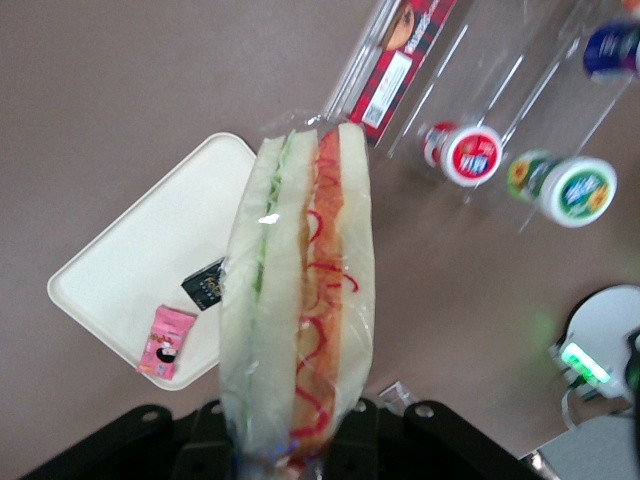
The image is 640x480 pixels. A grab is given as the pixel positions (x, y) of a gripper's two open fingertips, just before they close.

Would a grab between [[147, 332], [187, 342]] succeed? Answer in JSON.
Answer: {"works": true}

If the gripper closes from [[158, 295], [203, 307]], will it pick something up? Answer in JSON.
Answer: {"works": false, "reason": "slips"}

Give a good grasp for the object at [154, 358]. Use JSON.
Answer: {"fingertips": [[146, 330], [188, 344]]}

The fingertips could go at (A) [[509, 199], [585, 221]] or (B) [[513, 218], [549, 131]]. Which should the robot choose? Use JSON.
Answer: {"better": "A", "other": "slips"}

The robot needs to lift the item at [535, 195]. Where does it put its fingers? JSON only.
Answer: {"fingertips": [[539, 225], [583, 144]]}

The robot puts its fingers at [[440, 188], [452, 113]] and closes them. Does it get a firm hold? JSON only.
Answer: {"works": true}

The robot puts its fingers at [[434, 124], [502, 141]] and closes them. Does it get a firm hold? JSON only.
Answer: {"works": false, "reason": "blocked"}

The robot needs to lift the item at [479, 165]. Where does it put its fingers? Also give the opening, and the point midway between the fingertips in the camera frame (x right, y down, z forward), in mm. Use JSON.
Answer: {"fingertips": [[446, 188], [478, 115]], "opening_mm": 77, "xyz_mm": [139, -89, 389]}

